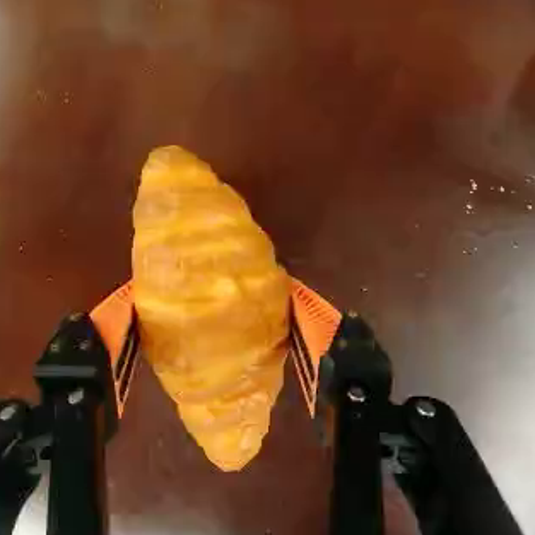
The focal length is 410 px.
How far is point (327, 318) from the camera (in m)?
0.157
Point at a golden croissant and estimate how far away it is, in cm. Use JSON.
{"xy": [209, 282], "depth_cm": 15.4}
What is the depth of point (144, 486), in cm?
23.4
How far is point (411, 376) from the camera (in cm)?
21.9
